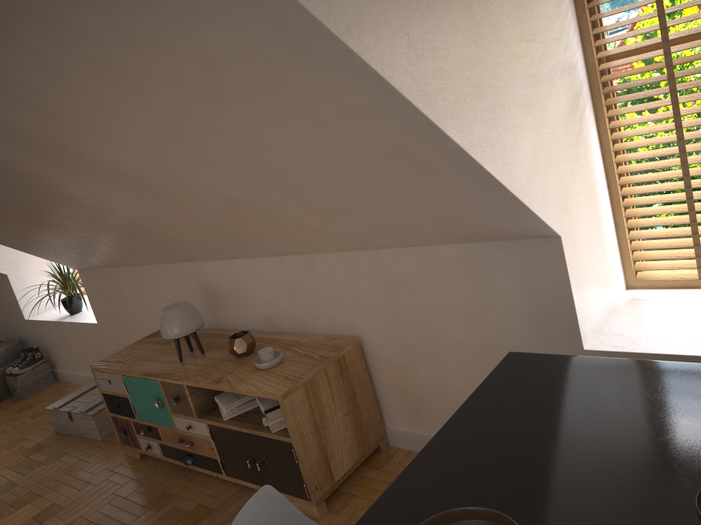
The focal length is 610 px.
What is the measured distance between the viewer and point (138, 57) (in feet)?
5.25

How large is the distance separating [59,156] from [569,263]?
204 cm

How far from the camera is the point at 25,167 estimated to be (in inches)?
104

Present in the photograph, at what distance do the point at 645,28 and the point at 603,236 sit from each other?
0.84 metres

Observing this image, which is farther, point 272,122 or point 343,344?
point 343,344

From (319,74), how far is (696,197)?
174 cm

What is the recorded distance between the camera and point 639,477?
1166mm

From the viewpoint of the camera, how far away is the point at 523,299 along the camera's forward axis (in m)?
2.42

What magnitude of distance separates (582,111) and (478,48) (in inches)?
33.6

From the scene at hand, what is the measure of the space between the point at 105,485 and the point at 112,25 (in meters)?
3.02

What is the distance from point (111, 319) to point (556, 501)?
4204mm

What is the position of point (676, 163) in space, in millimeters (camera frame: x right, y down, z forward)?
(1305, -293, 2431)

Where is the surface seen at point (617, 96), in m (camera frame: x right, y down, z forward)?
(1.14, -0.60, 2.59)

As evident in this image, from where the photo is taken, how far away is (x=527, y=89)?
2103mm

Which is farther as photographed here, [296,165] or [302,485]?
[302,485]

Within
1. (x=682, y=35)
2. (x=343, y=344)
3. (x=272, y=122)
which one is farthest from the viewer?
(x=343, y=344)

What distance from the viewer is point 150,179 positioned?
8.12 ft

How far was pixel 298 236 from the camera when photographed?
2841 millimetres

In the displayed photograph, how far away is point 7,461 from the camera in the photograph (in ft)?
14.0

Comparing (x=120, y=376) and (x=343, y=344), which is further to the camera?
(x=120, y=376)

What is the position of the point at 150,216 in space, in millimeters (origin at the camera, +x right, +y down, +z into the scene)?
(-986, -101, 2986)

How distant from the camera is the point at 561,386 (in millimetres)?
1554

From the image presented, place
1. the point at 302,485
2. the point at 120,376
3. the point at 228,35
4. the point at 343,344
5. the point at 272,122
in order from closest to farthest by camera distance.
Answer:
the point at 228,35, the point at 272,122, the point at 302,485, the point at 343,344, the point at 120,376
